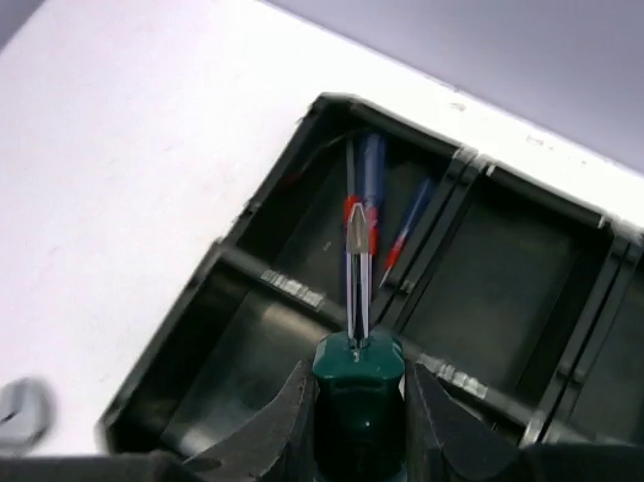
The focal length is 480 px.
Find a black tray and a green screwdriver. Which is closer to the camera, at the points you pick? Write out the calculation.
Black tray: at (563, 325), depth ~ 33.0 cm
Green screwdriver: at (358, 362), depth ~ 12.9 cm
Comparison: 12.9 < 33.0
Answer: green screwdriver
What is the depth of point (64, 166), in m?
0.429
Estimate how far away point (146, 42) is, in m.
0.459
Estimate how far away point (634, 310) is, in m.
0.380
